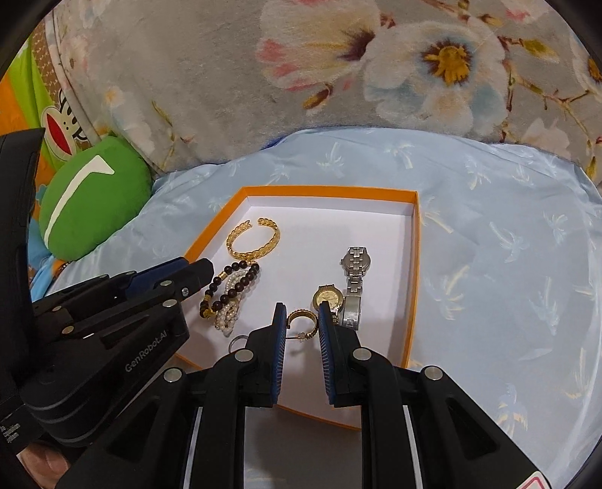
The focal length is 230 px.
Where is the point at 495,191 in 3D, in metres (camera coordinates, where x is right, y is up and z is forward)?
(0.223, 0.064, 0.195)

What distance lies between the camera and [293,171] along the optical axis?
306mm

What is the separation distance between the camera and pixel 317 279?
7.77 inches

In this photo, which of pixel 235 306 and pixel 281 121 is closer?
pixel 235 306

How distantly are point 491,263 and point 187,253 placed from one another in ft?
0.949

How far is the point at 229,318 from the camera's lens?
6.99 inches

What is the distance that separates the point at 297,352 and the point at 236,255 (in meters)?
0.122

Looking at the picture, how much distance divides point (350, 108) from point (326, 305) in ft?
0.984

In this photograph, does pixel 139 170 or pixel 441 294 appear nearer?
pixel 441 294

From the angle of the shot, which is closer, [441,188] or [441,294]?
[441,294]

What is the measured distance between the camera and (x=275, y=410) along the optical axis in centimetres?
12.5

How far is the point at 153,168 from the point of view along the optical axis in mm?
456

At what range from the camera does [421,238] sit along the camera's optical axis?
0.656ft

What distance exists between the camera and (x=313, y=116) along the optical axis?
322 millimetres

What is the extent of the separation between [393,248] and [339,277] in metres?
0.057

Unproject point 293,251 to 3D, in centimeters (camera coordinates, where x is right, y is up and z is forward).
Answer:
(-0.7, -0.7, 22.6)

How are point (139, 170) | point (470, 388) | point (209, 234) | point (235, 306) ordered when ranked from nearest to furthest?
1. point (470, 388)
2. point (235, 306)
3. point (209, 234)
4. point (139, 170)

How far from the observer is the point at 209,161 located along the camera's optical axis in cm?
41.7

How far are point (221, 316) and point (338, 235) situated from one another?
0.132 m

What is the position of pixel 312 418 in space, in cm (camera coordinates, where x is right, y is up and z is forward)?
(0.7, -10.8, 11.6)

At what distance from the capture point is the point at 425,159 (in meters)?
0.240

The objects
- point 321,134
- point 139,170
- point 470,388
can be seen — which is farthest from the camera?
point 139,170

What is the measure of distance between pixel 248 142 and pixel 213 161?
87mm
